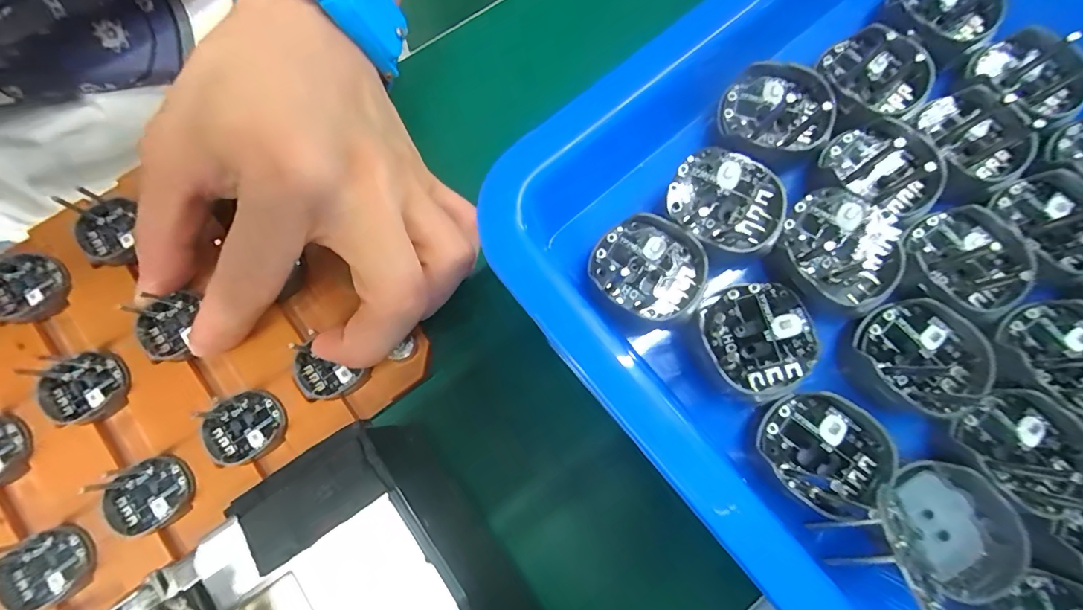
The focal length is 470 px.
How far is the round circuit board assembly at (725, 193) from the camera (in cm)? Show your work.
Endpoints: (674, 175), (781, 231)
Real size ≈ 3.0 cm
Size in pixels = √((781 - 674)² + (231 - 175)²) = 121 px
Depth = focal length × real size / size in pixels = 470 × 3.0 / 121 = 11.7 cm
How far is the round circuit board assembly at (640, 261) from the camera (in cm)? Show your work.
Endpoints: (597, 242), (700, 297)
Real size ≈ 2.9 cm
Size in pixels = √((700 - 597)² + (297 - 242)²) = 117 px
Depth = focal length × real size / size in pixels = 470 × 2.9 / 117 = 11.6 cm
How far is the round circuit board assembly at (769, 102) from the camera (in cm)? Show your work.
Endpoints: (718, 107), (835, 107)
Real size ≈ 3.1 cm
Size in pixels = 835 - 718 = 117 px
Depth = focal length × real size / size in pixels = 470 × 3.1 / 117 = 12.5 cm
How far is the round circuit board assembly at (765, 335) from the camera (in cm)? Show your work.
Endpoints: (698, 344), (818, 344)
Real size ≈ 2.8 cm
Size in pixels = 818 - 698 = 120 px
Depth = focal length × real size / size in pixels = 470 × 2.8 / 120 = 11.0 cm
